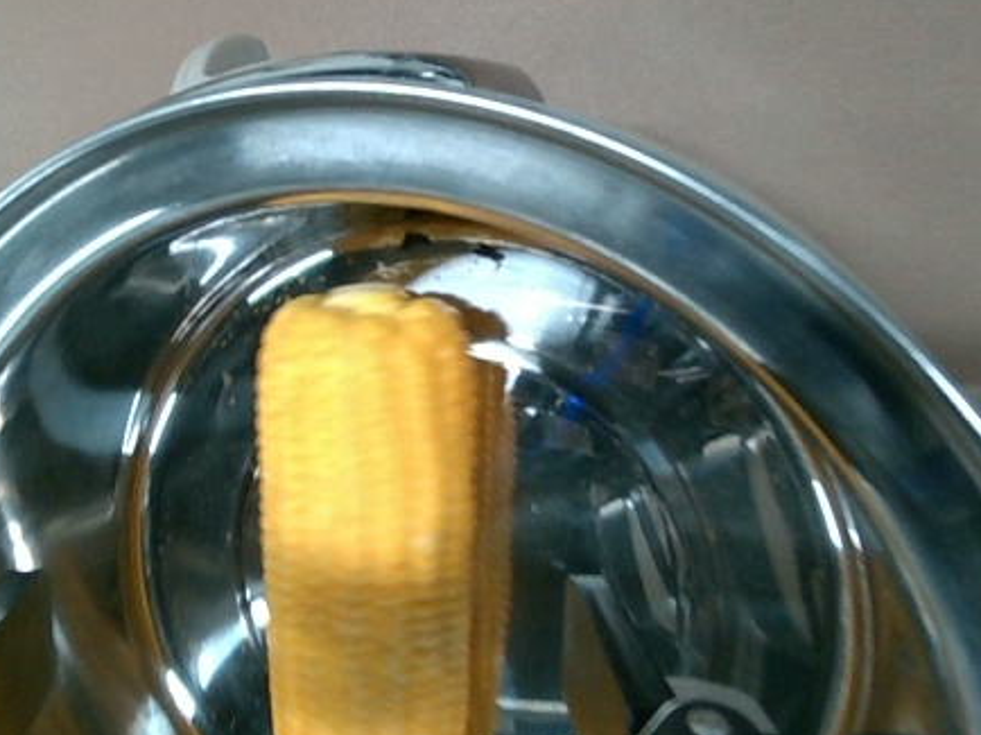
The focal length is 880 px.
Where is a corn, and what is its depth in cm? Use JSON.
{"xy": [326, 708], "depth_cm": 17.7}
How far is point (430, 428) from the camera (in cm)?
16.4
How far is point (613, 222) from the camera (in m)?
0.130
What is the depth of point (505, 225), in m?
0.141
